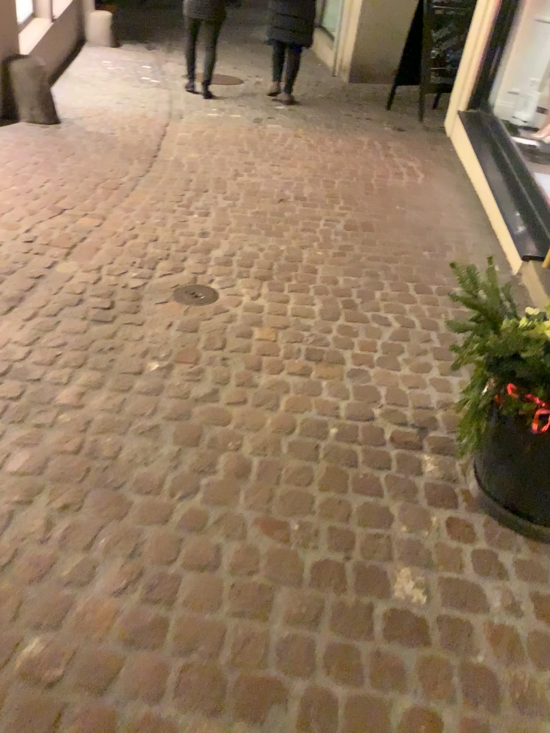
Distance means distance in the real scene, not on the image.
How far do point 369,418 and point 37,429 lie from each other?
41.3 inches

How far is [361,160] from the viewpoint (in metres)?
4.84

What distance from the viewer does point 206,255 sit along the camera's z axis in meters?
3.03

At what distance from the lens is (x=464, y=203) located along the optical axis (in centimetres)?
414

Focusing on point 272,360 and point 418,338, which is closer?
point 272,360

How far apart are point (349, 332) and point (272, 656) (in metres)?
1.46

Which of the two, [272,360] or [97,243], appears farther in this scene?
[97,243]

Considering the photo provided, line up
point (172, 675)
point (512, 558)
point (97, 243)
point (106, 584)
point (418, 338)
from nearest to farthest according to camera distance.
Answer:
point (172, 675) < point (106, 584) < point (512, 558) < point (418, 338) < point (97, 243)

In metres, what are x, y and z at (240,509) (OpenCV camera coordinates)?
(-0.09, 0.40, 1.62)

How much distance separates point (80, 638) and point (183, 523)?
1.23 feet

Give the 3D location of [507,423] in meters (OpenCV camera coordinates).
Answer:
(0.59, 0.17, 1.54)

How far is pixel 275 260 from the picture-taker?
10.00ft

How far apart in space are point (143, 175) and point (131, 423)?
262cm

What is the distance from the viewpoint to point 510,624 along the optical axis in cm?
140

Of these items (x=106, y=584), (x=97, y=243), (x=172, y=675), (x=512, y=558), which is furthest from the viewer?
(x=97, y=243)

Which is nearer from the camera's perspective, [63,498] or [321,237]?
[63,498]

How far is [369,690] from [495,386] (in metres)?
0.78

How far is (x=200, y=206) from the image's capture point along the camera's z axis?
362 centimetres

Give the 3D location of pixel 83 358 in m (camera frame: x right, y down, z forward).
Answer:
(-0.68, 0.00, 2.15)

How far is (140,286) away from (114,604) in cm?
161

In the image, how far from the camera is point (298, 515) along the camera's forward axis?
162 centimetres

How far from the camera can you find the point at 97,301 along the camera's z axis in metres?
2.52

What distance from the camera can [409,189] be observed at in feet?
14.1
